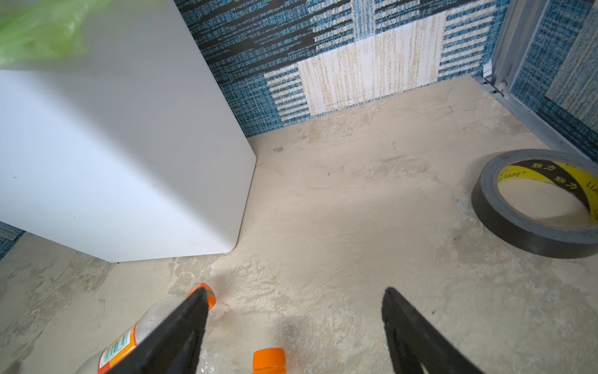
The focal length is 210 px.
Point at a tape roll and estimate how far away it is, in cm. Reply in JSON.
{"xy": [528, 239], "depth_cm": 19.7}
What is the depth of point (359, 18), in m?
0.350
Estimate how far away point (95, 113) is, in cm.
15.6
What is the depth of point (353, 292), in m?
0.234
